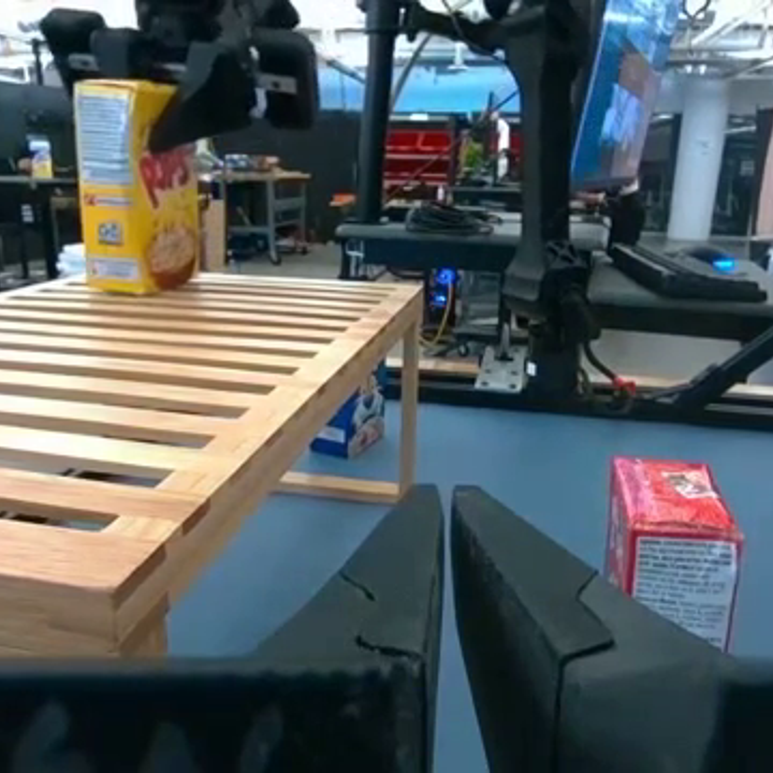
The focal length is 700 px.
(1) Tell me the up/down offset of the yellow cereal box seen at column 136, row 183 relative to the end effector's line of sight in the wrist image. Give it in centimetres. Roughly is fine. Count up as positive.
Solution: +3
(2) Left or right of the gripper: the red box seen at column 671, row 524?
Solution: right
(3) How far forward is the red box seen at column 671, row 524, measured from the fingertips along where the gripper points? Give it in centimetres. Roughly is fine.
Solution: 14
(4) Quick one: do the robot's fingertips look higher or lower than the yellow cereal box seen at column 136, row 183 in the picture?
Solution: lower
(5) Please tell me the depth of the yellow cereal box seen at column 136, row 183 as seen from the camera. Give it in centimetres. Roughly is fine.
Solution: 41
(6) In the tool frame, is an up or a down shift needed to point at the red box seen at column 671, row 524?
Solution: down
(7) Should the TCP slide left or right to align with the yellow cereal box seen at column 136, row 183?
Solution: left
